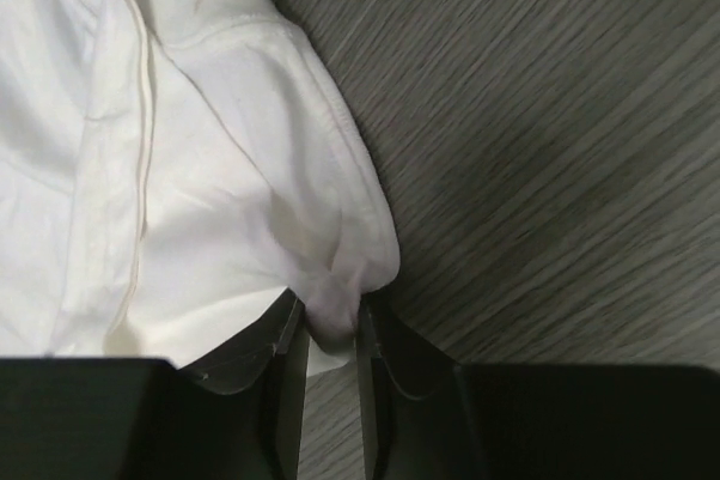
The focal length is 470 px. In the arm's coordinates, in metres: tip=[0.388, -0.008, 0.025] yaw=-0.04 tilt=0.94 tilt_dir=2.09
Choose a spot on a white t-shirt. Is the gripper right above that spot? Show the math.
White t-shirt: at (163, 164)
Where the gripper would land: (330, 297)
Offset right in the picture ≈ -0.089 m
Offset up in the picture ≈ 0.043 m
Picture right, in the arm's axes = (cos(yaw), sin(yaw)) = (cos(-0.04), sin(-0.04)) = (0.999, -0.040)
Picture up, in the arm's axes = (-sin(yaw), cos(yaw)) = (0.040, 0.999)
Move = offset right × picture right + offset up × picture up = -0.089 × (0.999, -0.040) + 0.043 × (0.040, 0.999) = (-0.087, 0.047) m
Target = tip + move = (0.388, -0.008) + (-0.087, 0.047) = (0.301, 0.039) m
Length of the move = √((-0.087)² + 0.047²) = 0.099 m
Lined up (within 0.02 m)? 0.099 ≥ 0.02, so no
